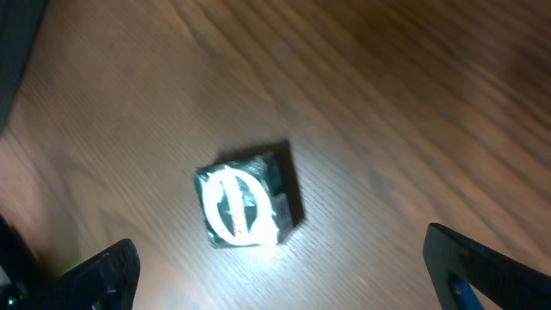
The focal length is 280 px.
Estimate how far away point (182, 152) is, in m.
0.245
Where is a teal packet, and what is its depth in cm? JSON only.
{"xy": [244, 201], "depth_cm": 19.9}
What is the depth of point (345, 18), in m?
0.176
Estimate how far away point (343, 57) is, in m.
0.180
